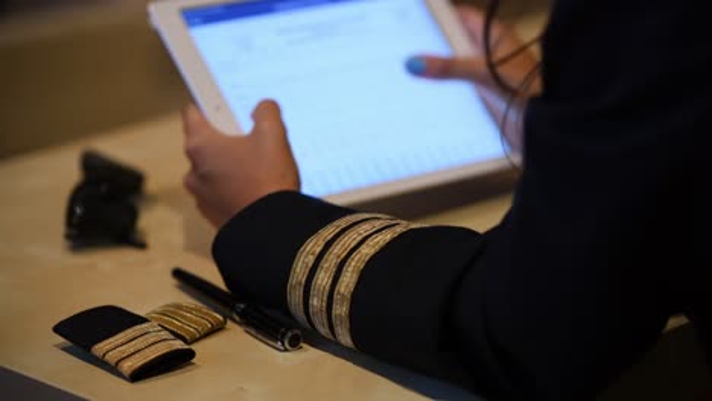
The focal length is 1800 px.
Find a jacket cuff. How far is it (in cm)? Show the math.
Position in the image: (268, 243)
Endpoints: (228, 289), (312, 198)
Span in pixels = √((312 - 228)² + (289 - 198)²) = 124 px
Physical span ≈ 10.7 cm
Depth = focal length × physical span / span in pixels = 1800 × 10.7 / 124 = 155.3 cm
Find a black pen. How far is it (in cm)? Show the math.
Position in the image: (245, 313)
Endpoints: (174, 269), (300, 347)
Span in pixels = √((300 - 174)² + (347 - 269)²) = 148 px
Physical span ≈ 12.9 cm
Depth = focal length × physical span / span in pixels = 1800 × 12.9 / 148 = 156.9 cm
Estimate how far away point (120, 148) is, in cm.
216.0
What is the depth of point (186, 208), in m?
1.923
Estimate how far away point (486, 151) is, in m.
1.893
